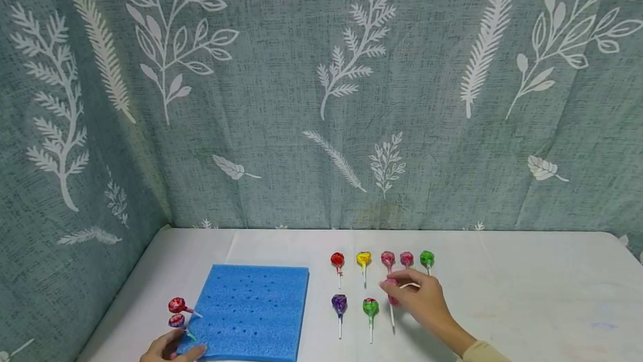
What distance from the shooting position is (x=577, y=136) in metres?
0.611

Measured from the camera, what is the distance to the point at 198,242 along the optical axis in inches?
28.68

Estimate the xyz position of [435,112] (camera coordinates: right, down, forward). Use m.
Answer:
(0.205, -0.135, 0.607)

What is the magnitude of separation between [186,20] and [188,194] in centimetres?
36.7

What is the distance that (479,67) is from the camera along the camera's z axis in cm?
55.4

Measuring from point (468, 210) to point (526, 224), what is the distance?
0.130 m

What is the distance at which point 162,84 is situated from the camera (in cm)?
58.9

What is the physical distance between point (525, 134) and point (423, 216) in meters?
0.255

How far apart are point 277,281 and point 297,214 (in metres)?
0.179

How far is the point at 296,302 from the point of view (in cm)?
57.3

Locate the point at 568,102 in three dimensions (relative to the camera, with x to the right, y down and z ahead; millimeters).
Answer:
(419, -147, 575)

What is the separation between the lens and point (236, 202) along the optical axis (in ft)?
2.404

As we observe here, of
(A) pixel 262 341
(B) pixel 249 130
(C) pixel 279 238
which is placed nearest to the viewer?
(A) pixel 262 341

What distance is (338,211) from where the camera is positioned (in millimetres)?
720

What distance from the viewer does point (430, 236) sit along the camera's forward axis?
69.5 centimetres

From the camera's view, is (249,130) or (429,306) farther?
(249,130)

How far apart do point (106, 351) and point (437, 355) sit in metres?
0.523

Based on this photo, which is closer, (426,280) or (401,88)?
(426,280)

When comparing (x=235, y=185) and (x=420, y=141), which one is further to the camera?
(x=235, y=185)

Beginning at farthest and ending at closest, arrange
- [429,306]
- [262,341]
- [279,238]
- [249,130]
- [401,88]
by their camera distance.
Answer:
1. [279,238]
2. [249,130]
3. [401,88]
4. [262,341]
5. [429,306]

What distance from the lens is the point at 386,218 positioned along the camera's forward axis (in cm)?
72.9

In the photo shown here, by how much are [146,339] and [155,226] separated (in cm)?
29.4

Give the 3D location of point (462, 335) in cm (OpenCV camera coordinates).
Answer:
(19.0, 23.2, 44.0)
